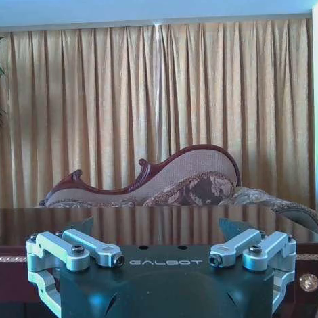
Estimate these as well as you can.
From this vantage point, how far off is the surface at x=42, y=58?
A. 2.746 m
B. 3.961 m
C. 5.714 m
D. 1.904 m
A.
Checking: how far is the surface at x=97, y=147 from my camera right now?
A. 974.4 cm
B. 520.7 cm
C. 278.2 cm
C.
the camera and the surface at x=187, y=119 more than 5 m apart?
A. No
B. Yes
A.
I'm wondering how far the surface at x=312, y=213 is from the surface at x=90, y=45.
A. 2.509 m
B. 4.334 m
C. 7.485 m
A.
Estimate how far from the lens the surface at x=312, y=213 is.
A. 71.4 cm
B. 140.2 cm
B.
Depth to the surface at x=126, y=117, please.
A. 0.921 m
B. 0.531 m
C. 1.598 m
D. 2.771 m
D.
